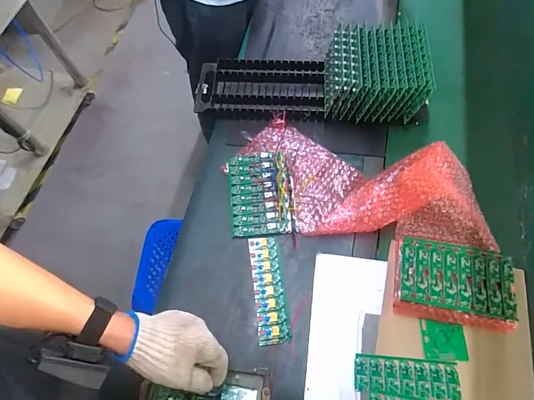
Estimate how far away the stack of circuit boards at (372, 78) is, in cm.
69.1
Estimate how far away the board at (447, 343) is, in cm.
52.3
